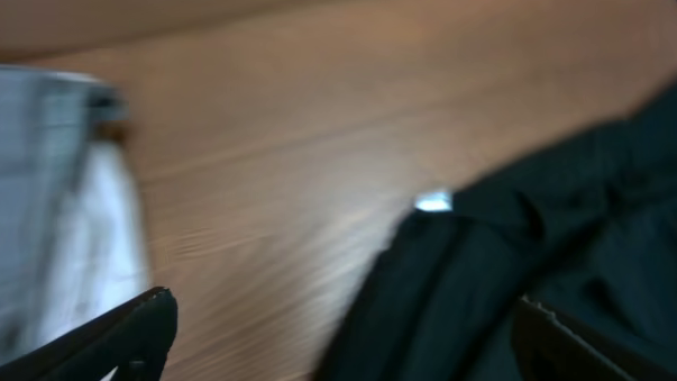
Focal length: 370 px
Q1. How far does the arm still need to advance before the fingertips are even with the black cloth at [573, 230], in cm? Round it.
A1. 23 cm

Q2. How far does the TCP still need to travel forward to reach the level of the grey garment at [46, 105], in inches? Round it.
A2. 7 in

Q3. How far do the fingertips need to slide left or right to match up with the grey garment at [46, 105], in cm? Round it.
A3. left 21 cm

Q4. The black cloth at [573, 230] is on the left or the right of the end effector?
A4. right

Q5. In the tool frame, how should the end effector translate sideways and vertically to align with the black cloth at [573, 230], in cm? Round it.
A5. right 23 cm and down 13 cm

